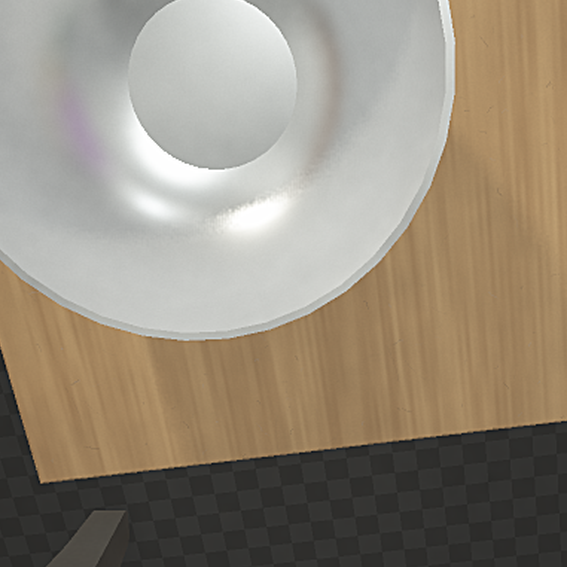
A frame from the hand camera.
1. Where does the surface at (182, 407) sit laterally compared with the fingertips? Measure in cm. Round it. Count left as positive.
7
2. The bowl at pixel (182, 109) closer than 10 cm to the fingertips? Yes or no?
no
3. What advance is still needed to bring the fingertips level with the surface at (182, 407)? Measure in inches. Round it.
8
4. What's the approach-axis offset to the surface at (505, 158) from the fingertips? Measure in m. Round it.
0.19
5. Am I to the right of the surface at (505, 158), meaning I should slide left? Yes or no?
no
